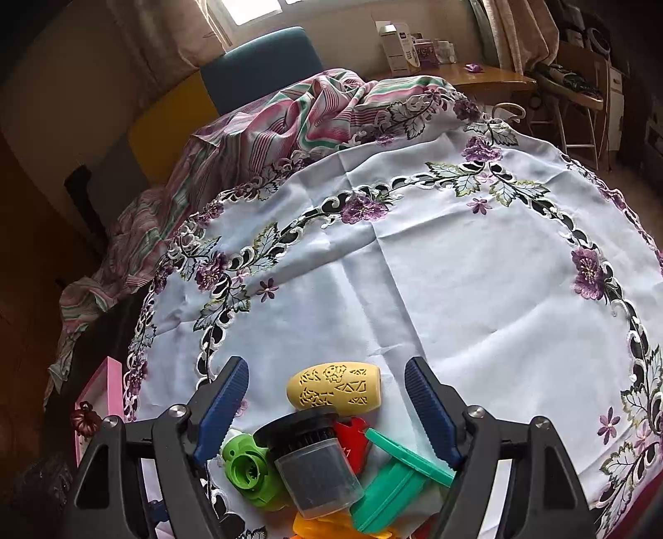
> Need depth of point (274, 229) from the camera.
Approximately 34 cm
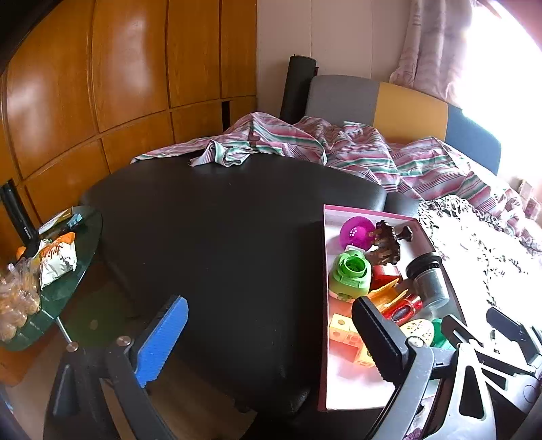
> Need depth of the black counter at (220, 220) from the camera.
Approximately 36 cm
